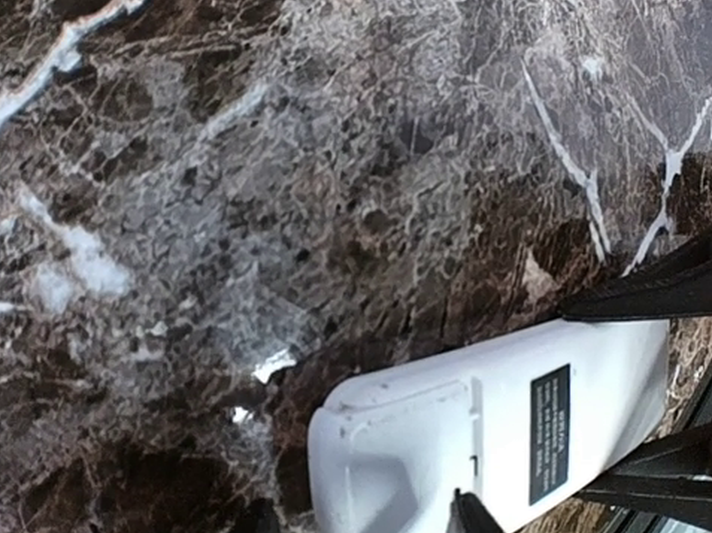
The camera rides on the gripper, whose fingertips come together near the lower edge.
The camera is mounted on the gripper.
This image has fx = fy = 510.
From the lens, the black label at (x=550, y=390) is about 0.12 m away.
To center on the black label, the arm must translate right.
